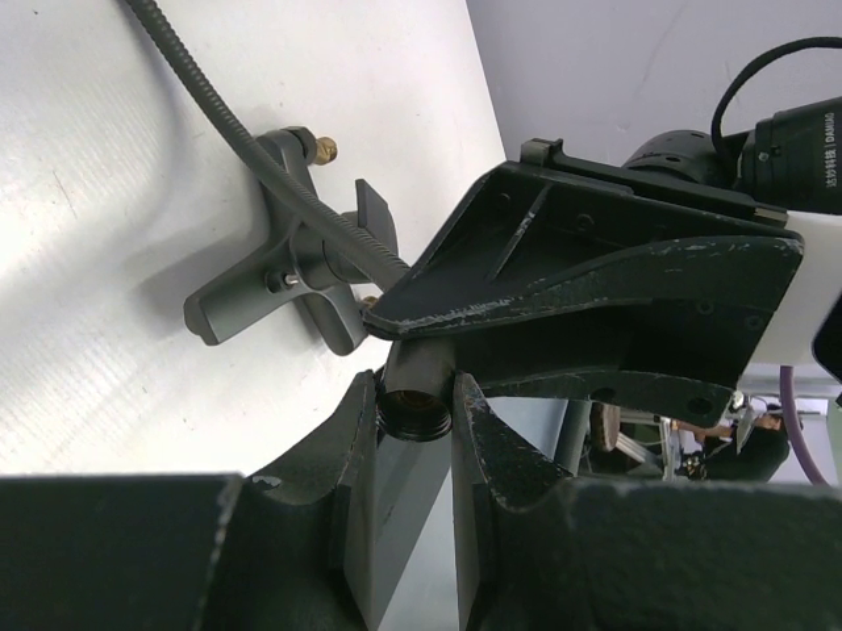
Prompt: Compute the distance from the fingertips to the ribbed dark grey hose at x=358, y=246.
Response: 6.8 centimetres

Prompt: Compute the distance from the fingertips to the brass nut at x=325, y=145.
Response: 30.4 centimetres

